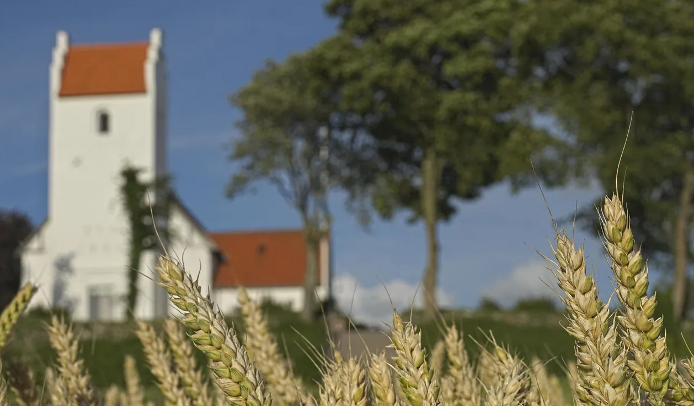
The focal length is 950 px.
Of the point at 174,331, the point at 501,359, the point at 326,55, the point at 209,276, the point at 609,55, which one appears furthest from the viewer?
the point at 209,276

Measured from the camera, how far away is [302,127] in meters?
50.9

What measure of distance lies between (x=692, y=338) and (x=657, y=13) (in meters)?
17.7

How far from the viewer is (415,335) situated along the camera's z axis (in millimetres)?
1413

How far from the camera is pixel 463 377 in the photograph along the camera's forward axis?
7.36 ft

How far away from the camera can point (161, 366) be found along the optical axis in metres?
2.47

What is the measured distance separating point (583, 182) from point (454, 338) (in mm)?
36336

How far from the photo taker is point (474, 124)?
44.1m

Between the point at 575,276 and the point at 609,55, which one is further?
the point at 609,55

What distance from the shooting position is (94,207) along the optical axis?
189ft

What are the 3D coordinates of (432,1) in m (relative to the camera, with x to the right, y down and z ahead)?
(3.97, -9.34, 45.02)

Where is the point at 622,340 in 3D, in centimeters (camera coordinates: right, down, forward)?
(40, 20, 140)

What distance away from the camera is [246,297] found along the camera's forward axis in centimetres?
269

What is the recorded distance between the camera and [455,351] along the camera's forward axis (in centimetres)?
233

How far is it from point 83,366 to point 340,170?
47.5 m

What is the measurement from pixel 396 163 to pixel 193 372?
4614 centimetres

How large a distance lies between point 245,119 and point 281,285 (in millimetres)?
13938

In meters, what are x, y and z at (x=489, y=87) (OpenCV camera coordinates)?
(6.74, -5.43, 45.79)

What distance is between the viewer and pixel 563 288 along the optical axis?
4.47 ft

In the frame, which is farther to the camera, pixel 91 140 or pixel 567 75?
pixel 91 140

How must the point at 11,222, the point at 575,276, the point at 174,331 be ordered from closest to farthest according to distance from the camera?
the point at 575,276 → the point at 174,331 → the point at 11,222

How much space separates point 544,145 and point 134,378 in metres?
34.8
